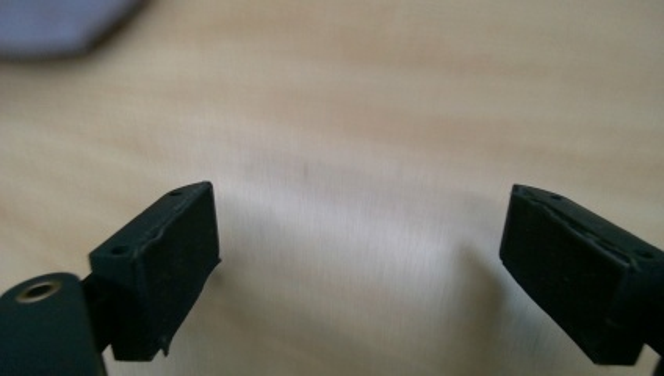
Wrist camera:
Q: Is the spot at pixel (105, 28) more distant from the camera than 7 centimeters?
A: yes
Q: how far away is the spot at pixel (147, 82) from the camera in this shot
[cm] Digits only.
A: 14.5
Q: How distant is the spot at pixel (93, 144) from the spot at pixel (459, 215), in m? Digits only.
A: 0.137
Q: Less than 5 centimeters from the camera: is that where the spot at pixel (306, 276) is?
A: no
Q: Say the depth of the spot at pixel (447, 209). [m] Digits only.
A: 0.116
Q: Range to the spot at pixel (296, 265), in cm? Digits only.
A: 10.6
